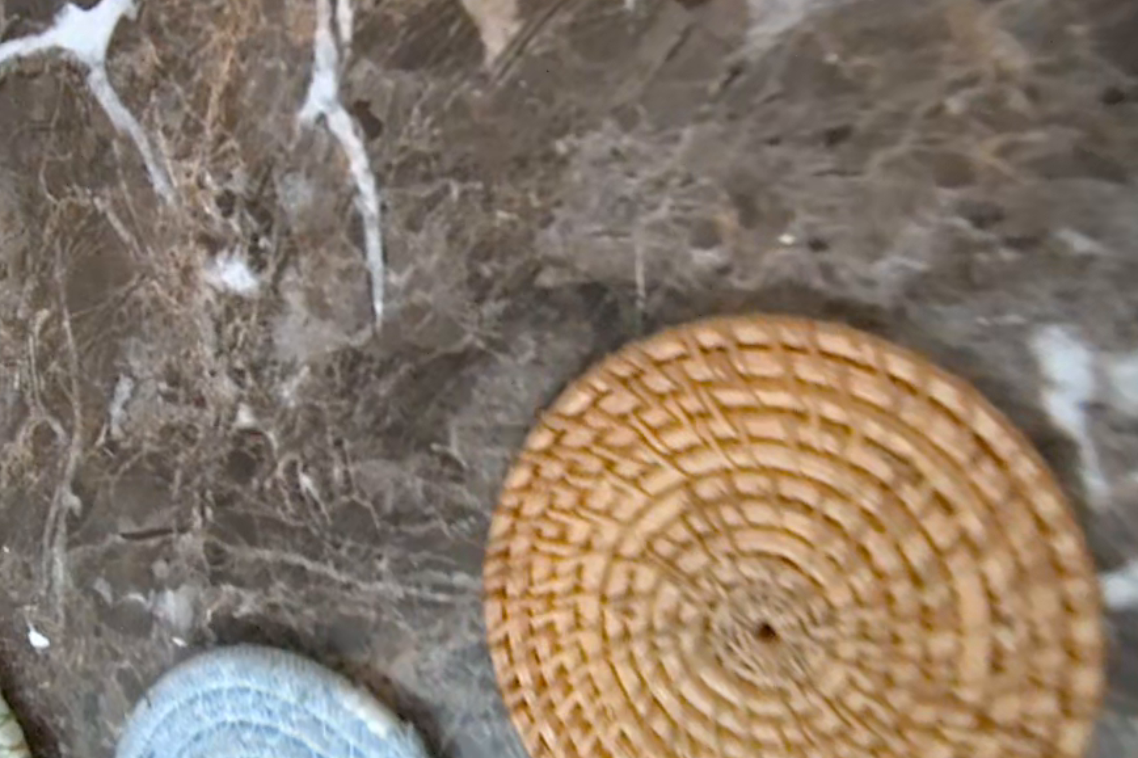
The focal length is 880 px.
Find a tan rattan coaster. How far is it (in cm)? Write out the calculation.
Position in the image: (796, 632)
Edge pixels: (512, 718), (1073, 514)
Apparent size = sqrt((1073 - 512)^2 + (718 - 514)^2) = 597 px
Physical size: about 10.6 cm
Depth = focal length * physical size / apparent size = 880 * 10.6 / 597 = 15.6 cm
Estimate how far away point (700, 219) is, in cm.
16.2
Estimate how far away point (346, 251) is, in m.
0.191
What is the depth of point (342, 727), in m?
0.199
